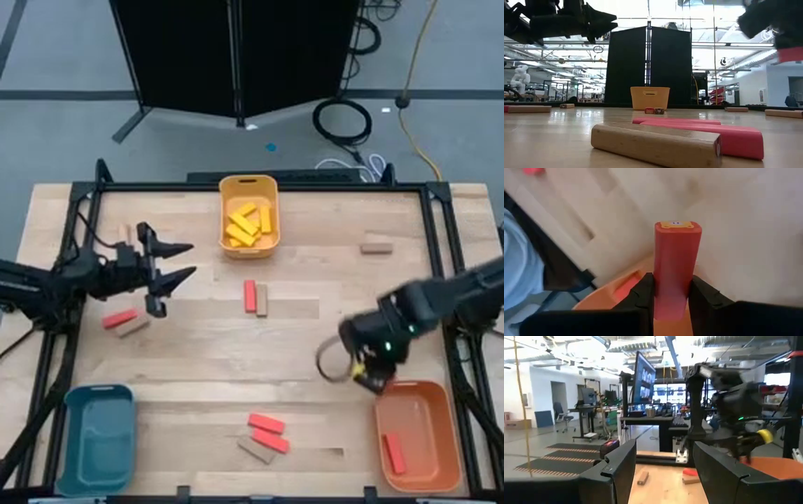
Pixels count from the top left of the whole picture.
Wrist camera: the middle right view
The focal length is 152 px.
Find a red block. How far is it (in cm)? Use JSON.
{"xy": [674, 261], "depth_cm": 8.1}
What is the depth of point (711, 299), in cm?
6.7
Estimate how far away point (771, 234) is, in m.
0.169
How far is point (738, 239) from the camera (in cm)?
18.3
